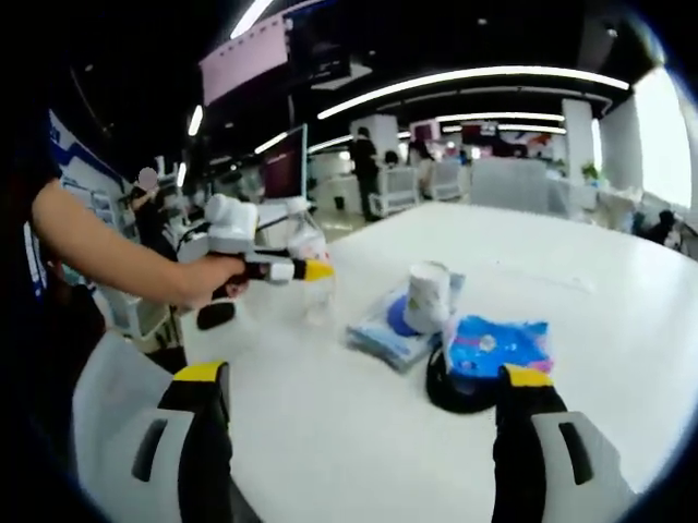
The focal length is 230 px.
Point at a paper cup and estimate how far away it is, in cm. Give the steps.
Location: (425, 313)
Edge pixels: (423, 332), (434, 262)
Apparent span = √((434 − 423)² + (332 − 262)²) = 71 px
Actual span ≈ 9.7 cm
Depth = focal length × actual span / apparent span = 230 × 9.7 / 71 = 31.4 cm
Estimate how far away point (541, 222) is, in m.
0.660
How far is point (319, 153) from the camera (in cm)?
504.2
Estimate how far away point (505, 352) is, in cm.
20.7
